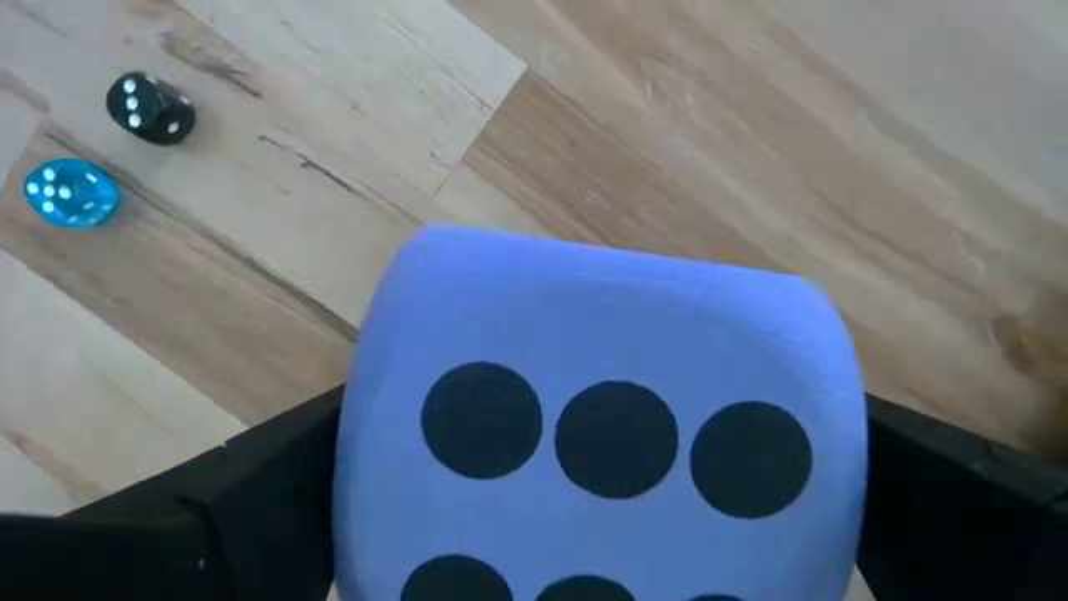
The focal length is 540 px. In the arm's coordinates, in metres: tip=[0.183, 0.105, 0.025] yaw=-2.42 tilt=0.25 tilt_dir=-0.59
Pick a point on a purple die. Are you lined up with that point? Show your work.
Purple die: at (603, 436)
Where the gripper would land: (597, 389)
Gap right in the picture ≈ -0.001 m
Gap up in the picture ≈ 0.005 m (as if seen from straight overhead; perspective puts the point's pixel below the landing spot)
Picture right, in the arm's axes = (cos(yaw), sin(yaw)) = (cos(-2.42), sin(-2.42)) = (-0.751, -0.661)
Picture up, in the arm's axes = (-sin(yaw), cos(yaw)) = (0.661, -0.751)
Move = gap right × picture right + gap up × picture up = -0.001 × (-0.751, -0.661) + 0.005 × (0.661, -0.751) = (0.004, -0.003) m
Target = tip + move = (0.183, 0.105) + (0.004, -0.003) = (0.187, 0.102) m
Distance to move = √(0.004² + (-0.003)²) = 0.005 m
Lined up (within 0.02 m)? 0.005 < 0.02, so yes
